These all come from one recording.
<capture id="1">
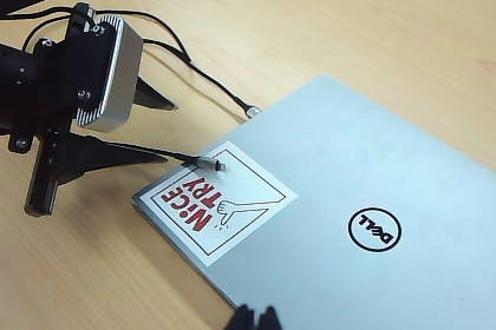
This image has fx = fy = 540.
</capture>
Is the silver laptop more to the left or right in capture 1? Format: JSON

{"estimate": "right"}

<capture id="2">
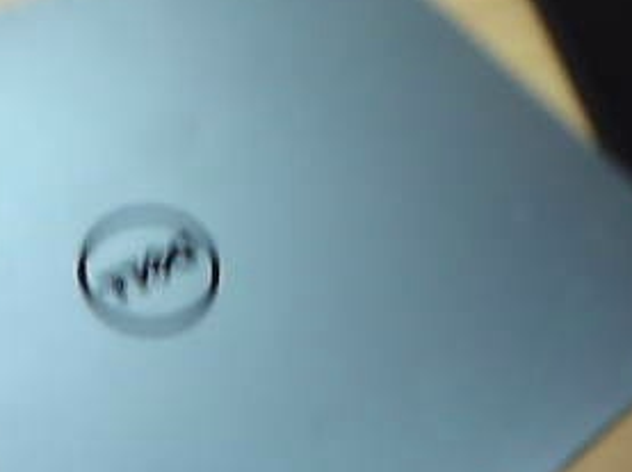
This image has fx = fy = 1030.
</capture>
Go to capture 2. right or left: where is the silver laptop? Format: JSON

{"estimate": "left"}

